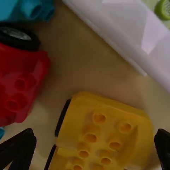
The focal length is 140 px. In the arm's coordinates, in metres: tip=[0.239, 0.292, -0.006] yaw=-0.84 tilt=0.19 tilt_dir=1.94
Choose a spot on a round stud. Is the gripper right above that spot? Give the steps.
Round stud: pixel (169, 8)
Going straight down, the gripper lands at: (93, 136)
Gap right in the picture: about 0.034 m
Gap up in the picture: about 0.077 m
Picture right, in the arm's axes = (cos(yaw), sin(yaw)) = (cos(-0.84), sin(-0.84)) = (0.667, -0.745)
Picture up, in the arm's axes = (-sin(yaw), cos(yaw)) = (0.745, 0.667)
Move = gap right * picture right + gap up * picture up = 0.034 * (0.667, -0.745) + 0.077 * (0.745, 0.667) = (0.080, 0.026) m
New position = tip + move = (0.239, 0.292) + (0.080, 0.026) = (0.319, 0.318) m
Distance to move = sqrt(0.080^2 + 0.026^2) = 0.084 m
Lined up (within 0.02 m)? 0.084 >= 0.02, so no
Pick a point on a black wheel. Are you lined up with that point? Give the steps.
Black wheel: pixel (26, 43)
Going straight down, the gripper lands at: (93, 136)
Gap right in the picture: about -0.039 m
Gap up in the picture: about 0.062 m
Picture right, in the arm's axes = (cos(yaw), sin(yaw)) = (cos(-0.84), sin(-0.84)) = (0.667, -0.745)
Picture up, in the arm's axes = (-sin(yaw), cos(yaw)) = (0.745, 0.667)
Move = gap right * picture right + gap up * picture up = -0.039 * (0.667, -0.745) + 0.062 * (0.745, 0.667) = (0.020, 0.070) m
New position = tip + move = (0.239, 0.292) + (0.020, 0.070) = (0.259, 0.362) m
Distance to move = sqrt(0.020^2 + 0.070^2) = 0.073 m
Lined up (within 0.02 m)? 0.073 >= 0.02, so no
